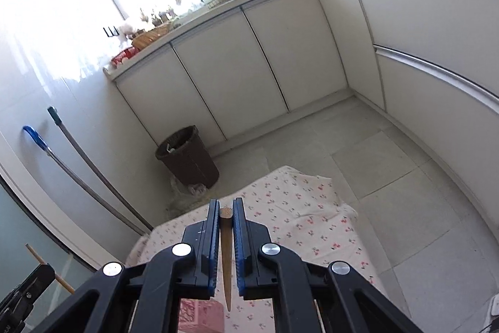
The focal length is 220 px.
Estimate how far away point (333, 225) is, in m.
0.41
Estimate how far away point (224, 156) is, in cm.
138.7
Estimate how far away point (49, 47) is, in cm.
69.1
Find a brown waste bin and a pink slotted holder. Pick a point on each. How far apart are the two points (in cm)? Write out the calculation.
Brown waste bin: at (189, 157), depth ~ 106.7 cm
Pink slotted holder: at (201, 317), depth ~ 29.5 cm
Offset across the image ~ 28.3 cm
Depth offset = 106.7 - 29.5 = 77.2 cm
Total distance = sqrt(offset across the image**2 + depth offset**2) = sqrt(28.3**2 + 77.2**2) = 82.2 cm
